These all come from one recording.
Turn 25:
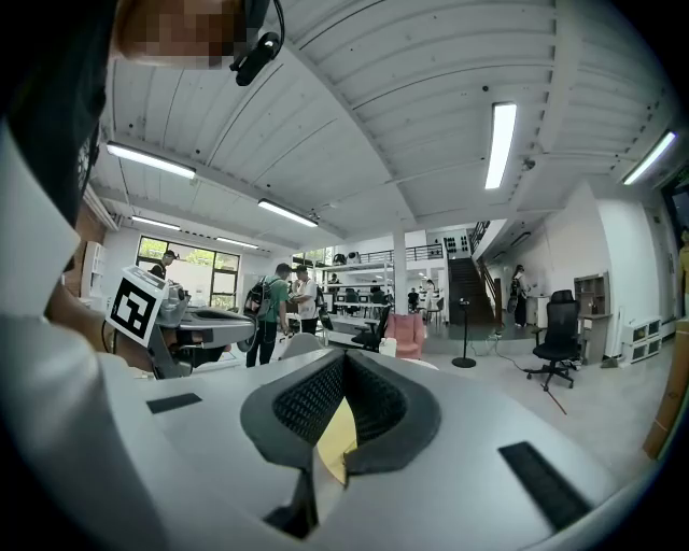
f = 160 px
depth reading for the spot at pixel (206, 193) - 7.5 feet
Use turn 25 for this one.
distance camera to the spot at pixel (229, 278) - 16.8 feet
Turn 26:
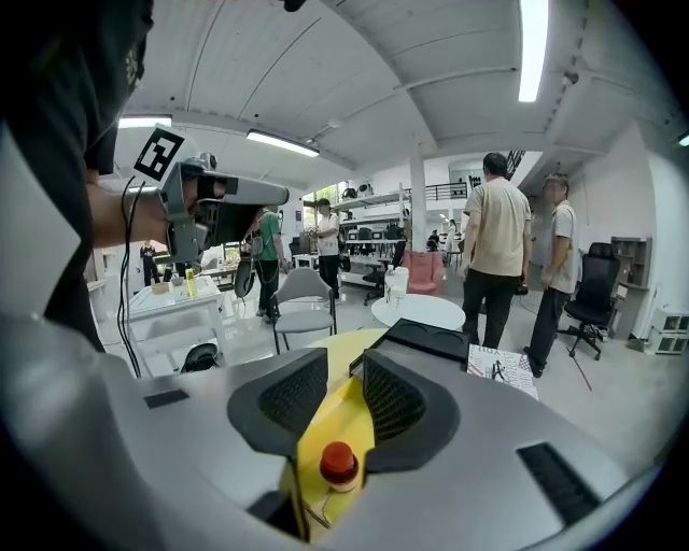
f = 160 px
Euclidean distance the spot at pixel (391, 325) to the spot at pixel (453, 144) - 10.7 feet
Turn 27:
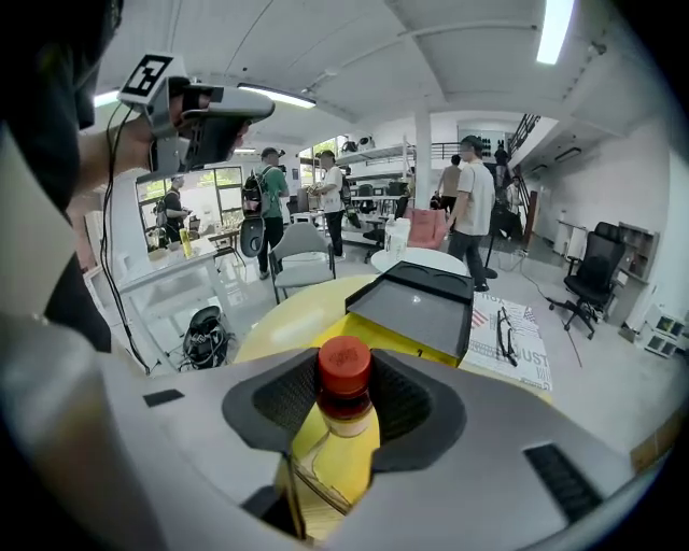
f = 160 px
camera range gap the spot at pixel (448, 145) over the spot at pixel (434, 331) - 17.8 feet
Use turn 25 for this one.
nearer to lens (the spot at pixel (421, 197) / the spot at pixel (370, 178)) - the spot at pixel (370, 178)
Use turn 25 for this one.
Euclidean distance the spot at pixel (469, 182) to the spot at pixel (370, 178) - 5.1 feet
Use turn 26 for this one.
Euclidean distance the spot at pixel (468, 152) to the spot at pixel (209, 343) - 14.8 feet
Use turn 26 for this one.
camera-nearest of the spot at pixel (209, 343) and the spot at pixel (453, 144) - the spot at pixel (209, 343)
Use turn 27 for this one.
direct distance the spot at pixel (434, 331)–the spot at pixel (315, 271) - 3.6 feet
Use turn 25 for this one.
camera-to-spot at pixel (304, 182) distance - 7.6 feet
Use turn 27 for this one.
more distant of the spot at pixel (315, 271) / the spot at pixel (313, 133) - the spot at pixel (313, 133)
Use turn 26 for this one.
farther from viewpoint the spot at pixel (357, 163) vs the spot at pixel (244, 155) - the spot at pixel (357, 163)
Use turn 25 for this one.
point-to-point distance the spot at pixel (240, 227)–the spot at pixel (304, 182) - 8.8 feet
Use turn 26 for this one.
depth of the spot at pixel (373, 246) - 16.3 feet
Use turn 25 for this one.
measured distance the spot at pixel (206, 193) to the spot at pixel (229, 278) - 12.0 feet
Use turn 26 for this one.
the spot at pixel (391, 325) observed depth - 2.3 feet
